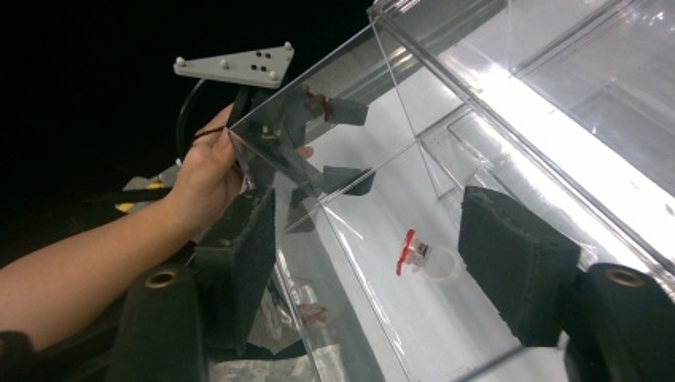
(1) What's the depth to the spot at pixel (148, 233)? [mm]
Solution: 317 millimeters
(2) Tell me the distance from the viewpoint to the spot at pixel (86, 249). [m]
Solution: 0.320 meters
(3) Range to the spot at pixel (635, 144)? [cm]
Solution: 28.7 centimeters
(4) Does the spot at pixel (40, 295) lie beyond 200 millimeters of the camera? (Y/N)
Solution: Y
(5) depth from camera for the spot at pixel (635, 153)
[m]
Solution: 0.284 meters
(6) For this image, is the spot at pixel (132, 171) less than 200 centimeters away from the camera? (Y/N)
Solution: Y
